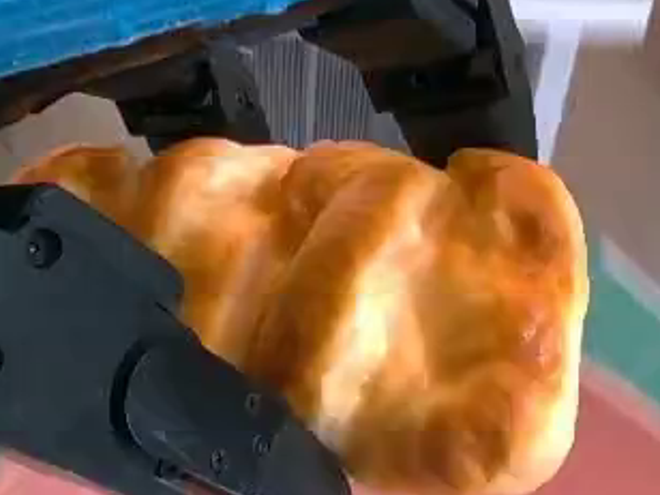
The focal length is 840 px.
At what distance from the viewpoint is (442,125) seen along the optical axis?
0.136 metres

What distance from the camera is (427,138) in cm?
13.8

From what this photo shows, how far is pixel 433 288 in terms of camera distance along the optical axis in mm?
119

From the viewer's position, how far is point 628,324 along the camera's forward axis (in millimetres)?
437

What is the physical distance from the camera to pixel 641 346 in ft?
1.390

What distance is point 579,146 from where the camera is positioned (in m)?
2.221

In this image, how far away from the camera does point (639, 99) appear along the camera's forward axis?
2.503 meters

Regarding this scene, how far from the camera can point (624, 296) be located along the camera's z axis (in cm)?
45.8
